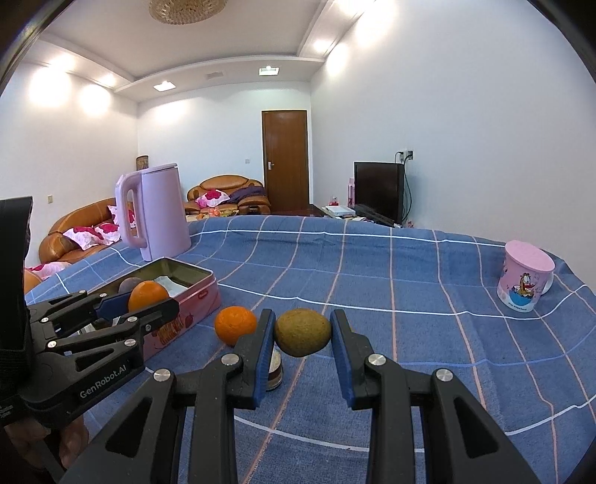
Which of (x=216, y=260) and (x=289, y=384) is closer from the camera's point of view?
(x=289, y=384)

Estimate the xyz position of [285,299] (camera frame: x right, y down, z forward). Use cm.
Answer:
(-2.0, 6.0, 30.9)

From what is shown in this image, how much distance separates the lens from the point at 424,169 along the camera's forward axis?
133.3 centimetres

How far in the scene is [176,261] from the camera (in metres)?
0.335

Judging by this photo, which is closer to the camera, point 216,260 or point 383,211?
point 216,260

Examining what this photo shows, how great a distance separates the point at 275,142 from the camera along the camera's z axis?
3978 mm

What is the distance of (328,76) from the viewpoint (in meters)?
2.644

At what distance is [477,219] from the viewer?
95.7 centimetres

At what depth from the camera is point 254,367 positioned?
0.072 m

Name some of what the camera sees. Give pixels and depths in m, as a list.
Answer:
- greenish-brown fruit [303,331]: 0.105 m

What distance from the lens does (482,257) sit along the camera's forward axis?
322mm

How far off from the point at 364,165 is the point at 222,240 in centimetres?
173.6

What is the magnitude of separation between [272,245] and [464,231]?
46.57 inches

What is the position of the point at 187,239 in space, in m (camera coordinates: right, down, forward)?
(-0.279, -0.040, 0.517)

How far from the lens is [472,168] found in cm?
92.1

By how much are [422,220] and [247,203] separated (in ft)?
8.266

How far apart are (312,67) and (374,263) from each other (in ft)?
13.675

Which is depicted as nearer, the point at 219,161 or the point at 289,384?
the point at 289,384
